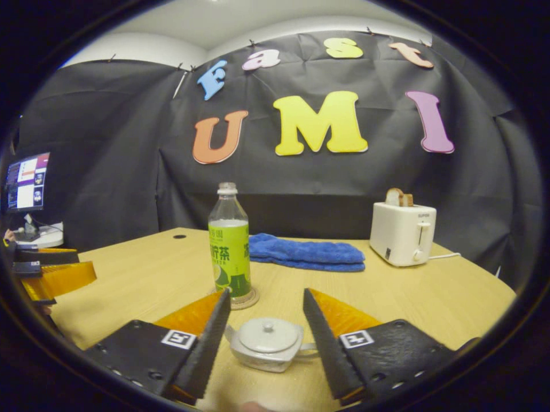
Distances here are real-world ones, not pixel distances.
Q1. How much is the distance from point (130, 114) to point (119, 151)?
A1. 304 millimeters

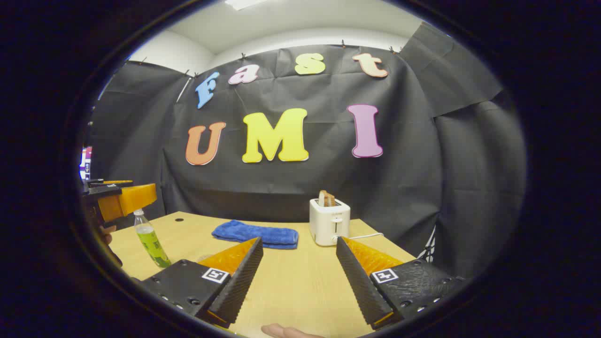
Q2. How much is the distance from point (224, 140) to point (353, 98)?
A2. 762 millimeters

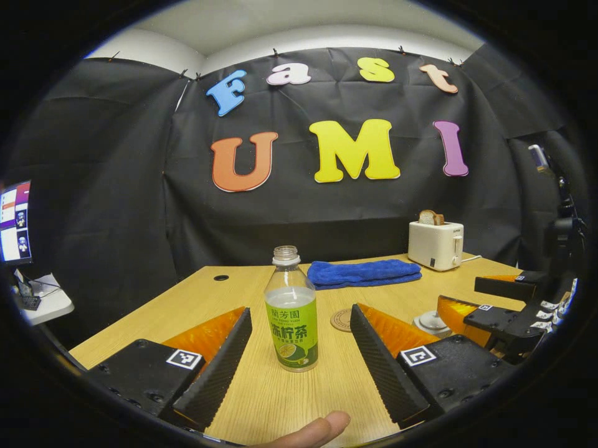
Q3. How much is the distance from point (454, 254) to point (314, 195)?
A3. 539 millimeters

